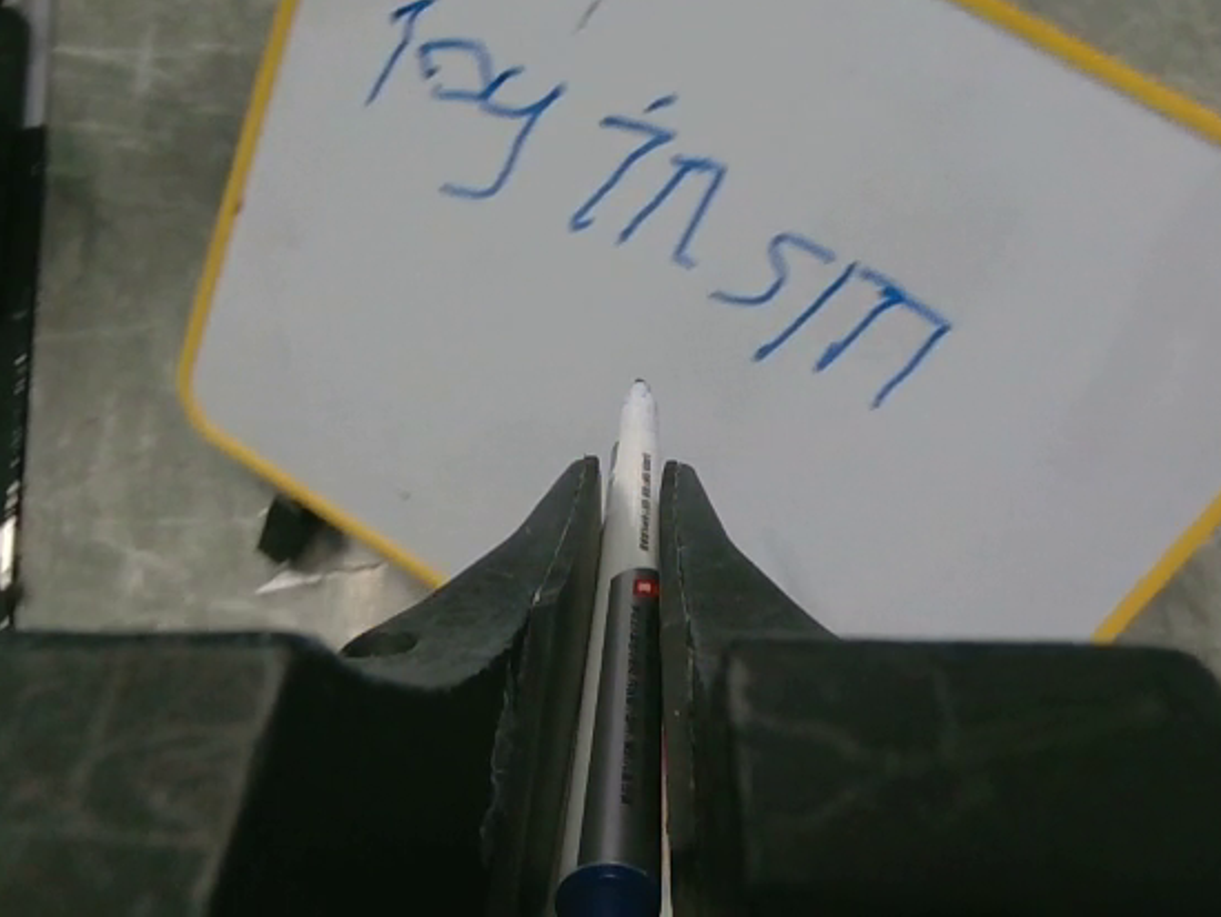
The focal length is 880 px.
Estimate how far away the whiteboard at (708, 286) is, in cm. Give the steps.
Real size ≈ 34.7 cm
Edges: (269, 52), (1194, 545)
Size in pixels = sqrt((1194 - 269)^2 + (545 - 52)^2) = 1048 px
Depth = focal length * real size / size in pixels = 880 * 34.7 / 1048 = 29.1 cm
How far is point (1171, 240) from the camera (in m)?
0.25
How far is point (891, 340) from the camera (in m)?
0.28
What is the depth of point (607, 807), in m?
0.09
